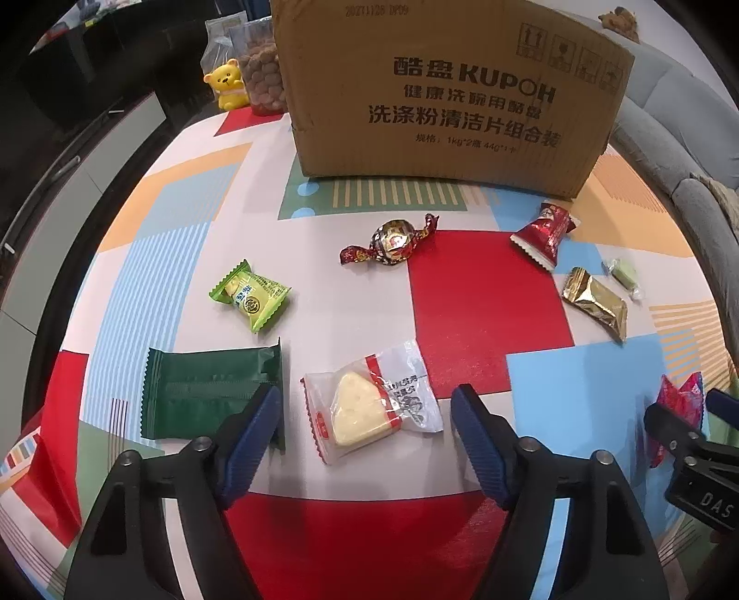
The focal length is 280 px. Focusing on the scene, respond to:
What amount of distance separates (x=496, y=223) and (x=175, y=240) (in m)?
0.246

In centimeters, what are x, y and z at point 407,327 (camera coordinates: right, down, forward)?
(2.1, 0.7, 14.5)

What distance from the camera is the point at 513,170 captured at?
0.172 metres

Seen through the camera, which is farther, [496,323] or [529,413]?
[496,323]

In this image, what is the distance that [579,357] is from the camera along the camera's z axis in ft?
0.426

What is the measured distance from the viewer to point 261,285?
5.83 inches

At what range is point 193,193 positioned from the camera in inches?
8.53

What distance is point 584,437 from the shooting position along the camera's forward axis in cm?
10.9

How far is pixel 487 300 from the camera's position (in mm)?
149

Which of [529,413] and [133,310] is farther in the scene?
[133,310]

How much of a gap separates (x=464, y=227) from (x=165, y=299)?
0.212 metres

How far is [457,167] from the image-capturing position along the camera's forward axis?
0.589 feet

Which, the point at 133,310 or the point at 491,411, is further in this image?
the point at 133,310

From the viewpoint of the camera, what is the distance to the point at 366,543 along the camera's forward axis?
0.321ft

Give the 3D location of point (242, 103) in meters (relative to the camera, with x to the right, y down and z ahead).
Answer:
(-0.188, -0.318, 0.312)

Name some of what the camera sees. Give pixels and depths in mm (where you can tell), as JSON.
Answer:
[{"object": "dark green packet", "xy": [207, 392], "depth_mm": 124}, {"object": "patterned tablecloth", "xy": [489, 300], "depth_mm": 149}, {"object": "large cardboard box", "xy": [452, 93], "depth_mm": 126}, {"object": "clear-wrapped cheese-shaped snack", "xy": [365, 411]}, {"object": "light green packet", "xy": [251, 296], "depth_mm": 144}, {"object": "round foil candy", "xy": [392, 240], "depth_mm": 152}]

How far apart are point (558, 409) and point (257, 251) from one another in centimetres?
20.4

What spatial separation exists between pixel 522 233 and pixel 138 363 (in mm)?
267
